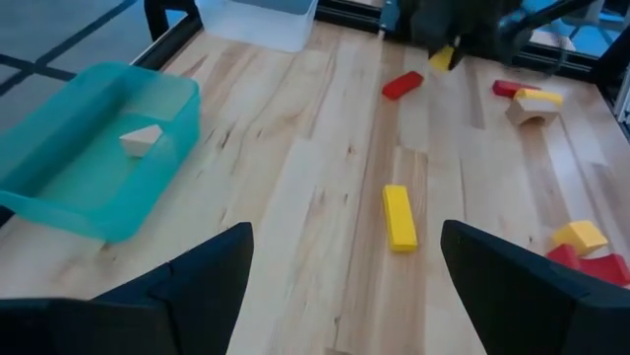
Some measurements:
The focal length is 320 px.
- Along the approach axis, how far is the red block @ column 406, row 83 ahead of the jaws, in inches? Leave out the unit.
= 16.6
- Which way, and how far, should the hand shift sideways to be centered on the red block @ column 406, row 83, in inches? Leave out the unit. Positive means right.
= +4.9
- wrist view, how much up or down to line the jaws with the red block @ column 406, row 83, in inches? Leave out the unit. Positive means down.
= -1.1
